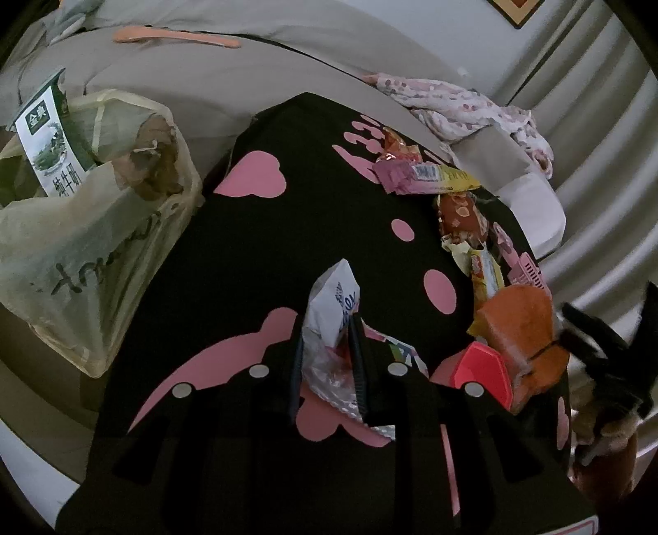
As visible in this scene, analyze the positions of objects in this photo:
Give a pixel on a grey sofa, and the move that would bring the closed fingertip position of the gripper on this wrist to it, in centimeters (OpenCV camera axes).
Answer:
(246, 74), offset (-17.4, -44.5, 28.6)

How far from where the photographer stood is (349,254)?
19.0 cm

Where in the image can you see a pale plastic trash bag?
[82,246]

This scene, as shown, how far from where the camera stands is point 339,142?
0.29 metres

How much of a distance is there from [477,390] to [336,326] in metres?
0.07

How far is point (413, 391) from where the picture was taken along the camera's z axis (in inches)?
2.54

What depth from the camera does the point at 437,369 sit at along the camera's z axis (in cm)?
15.3

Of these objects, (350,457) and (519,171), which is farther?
(519,171)

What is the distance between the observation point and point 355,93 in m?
0.59

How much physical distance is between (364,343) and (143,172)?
0.565 ft

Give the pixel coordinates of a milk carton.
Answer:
(49,136)

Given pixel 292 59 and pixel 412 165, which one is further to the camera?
pixel 292 59

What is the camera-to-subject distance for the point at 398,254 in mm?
213

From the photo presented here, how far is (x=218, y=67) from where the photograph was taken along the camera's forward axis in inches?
15.66

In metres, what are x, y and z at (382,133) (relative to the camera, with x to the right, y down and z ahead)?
(0.095, -0.219, 0.380)

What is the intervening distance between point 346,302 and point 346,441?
79 millimetres

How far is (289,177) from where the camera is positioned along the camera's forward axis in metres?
0.21

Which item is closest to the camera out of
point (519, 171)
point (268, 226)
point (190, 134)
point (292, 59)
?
point (268, 226)

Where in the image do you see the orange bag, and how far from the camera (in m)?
[518,324], 0.156 m

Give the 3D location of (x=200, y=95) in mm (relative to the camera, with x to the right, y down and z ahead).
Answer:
(-231, -305, 344)

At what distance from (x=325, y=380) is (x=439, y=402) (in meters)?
0.05
